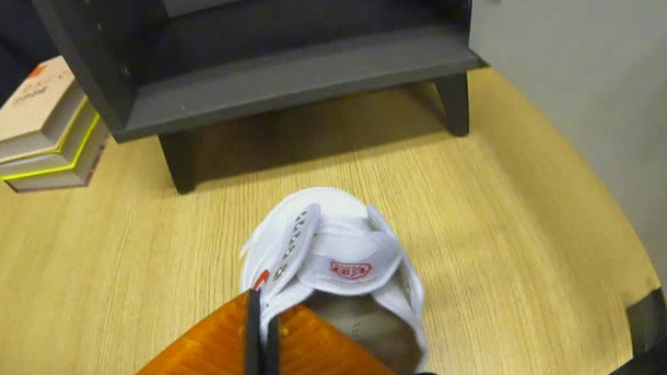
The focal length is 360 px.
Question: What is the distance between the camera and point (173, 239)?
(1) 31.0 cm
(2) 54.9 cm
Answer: (1)

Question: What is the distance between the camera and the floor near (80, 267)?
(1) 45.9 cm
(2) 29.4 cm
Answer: (2)

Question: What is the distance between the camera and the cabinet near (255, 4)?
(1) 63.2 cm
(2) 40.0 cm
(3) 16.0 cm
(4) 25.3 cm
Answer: (2)

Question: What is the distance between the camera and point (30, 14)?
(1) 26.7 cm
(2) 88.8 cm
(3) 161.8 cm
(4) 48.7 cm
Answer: (4)

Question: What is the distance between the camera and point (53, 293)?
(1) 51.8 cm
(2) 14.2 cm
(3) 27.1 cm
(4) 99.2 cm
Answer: (3)

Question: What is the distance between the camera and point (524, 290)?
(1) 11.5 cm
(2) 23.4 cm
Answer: (2)

